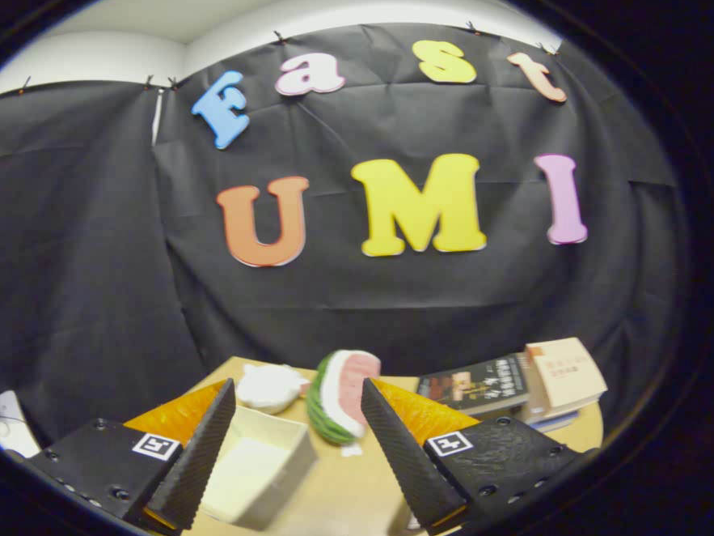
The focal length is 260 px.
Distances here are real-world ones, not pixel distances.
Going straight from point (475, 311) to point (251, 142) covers 0.937 m.
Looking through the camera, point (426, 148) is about 0.645 m away.
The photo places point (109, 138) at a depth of 0.516 m.
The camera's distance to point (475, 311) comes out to 0.703 m.
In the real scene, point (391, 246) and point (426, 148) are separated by 0.340 m, point to point.
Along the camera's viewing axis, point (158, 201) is 0.791 m out.
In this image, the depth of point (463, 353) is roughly 0.730 m.
